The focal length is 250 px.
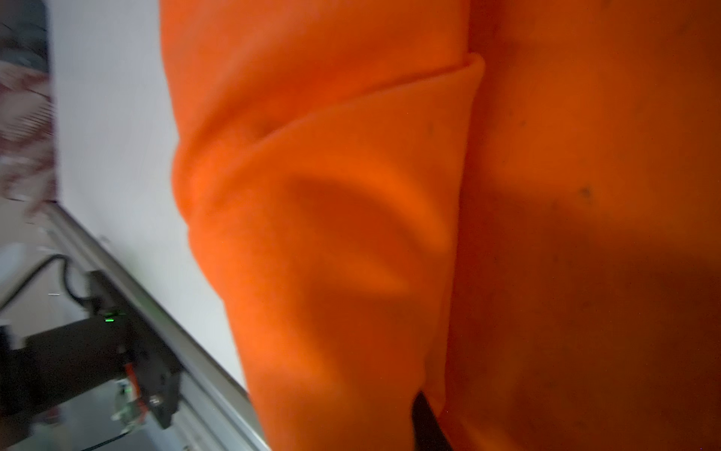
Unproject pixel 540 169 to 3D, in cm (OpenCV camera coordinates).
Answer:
(5.2, -1.4, 7.3)

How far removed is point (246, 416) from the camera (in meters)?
0.18

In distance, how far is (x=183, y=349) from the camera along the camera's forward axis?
0.727 ft

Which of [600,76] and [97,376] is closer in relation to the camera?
[600,76]

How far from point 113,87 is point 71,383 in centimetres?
24.7

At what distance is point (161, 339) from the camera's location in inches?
9.35

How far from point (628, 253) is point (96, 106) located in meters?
0.42

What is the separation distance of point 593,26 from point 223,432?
11.59 inches

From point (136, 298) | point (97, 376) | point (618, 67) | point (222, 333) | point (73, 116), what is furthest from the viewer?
point (73, 116)

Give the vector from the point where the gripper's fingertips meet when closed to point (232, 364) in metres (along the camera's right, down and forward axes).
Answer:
(-0.096, 0.048, 0.093)

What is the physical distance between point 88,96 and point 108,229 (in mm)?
135

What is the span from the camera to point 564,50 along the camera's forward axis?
0.219 ft

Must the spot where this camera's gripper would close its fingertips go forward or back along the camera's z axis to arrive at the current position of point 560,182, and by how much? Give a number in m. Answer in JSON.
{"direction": "back", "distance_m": 0.023}

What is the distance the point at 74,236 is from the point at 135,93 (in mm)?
240

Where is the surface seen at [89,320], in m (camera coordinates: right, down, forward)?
(-0.265, 0.088, 0.246)

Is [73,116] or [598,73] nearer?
[598,73]

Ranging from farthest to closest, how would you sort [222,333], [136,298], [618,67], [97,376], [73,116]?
[73,116], [136,298], [97,376], [222,333], [618,67]

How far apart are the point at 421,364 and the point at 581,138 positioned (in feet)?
0.25

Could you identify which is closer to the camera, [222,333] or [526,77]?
[526,77]

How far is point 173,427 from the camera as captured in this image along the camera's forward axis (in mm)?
243

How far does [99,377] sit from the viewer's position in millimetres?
230

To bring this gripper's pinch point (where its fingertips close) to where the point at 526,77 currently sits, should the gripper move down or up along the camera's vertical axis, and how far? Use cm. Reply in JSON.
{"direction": "up", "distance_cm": 8.8}

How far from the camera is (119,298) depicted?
0.883ft

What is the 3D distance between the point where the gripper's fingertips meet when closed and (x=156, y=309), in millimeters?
251

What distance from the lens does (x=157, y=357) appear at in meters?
0.22

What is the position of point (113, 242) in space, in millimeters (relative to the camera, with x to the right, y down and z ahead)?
(-274, 20, 279)

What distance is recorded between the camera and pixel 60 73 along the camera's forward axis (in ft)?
1.00
